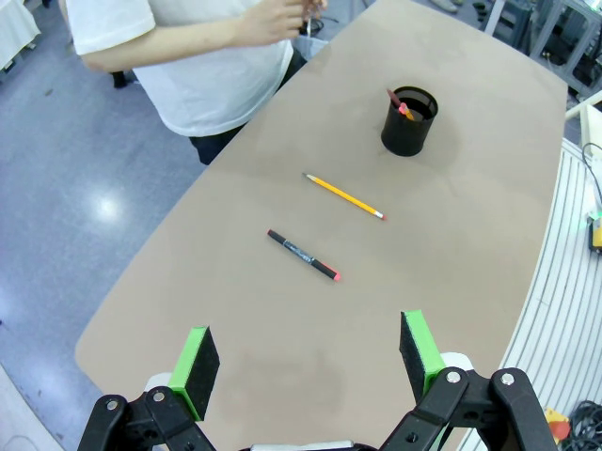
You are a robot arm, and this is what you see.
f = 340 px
- Q: distance between the spot at pixel (416, 237) and the spot at pixel (231, 347) in inches? Digits only.
= 13.3
- Find a yellow pencil and give the pixel.
= (344, 195)
